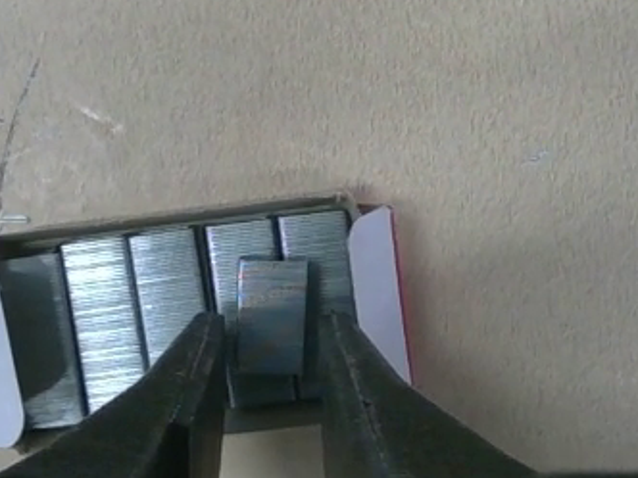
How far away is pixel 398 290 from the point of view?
154 millimetres

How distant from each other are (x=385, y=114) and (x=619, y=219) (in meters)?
0.049

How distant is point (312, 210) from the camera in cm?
15.2

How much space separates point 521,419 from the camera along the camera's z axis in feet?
0.541

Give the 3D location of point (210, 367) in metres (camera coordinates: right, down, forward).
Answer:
(-0.016, 0.019, 0.124)

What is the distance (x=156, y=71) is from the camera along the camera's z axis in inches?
6.20

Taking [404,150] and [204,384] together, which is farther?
[404,150]

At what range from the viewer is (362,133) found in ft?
0.523

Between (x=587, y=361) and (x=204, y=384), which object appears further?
(x=587, y=361)

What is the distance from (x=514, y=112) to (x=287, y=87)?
1.70 inches

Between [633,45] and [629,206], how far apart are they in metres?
0.030

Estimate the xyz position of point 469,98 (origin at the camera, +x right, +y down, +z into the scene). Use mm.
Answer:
(28, -26, 160)

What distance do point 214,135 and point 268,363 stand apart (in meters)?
0.044

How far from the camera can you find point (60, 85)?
0.157 metres

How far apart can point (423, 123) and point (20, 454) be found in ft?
0.336

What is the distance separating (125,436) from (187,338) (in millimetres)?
41

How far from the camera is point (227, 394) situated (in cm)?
15.4

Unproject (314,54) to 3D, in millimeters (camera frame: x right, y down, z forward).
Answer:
(-1, -35, 158)

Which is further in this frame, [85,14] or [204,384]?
[85,14]

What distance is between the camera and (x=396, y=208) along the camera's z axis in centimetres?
16.1

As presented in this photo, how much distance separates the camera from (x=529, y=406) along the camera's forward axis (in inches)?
6.49
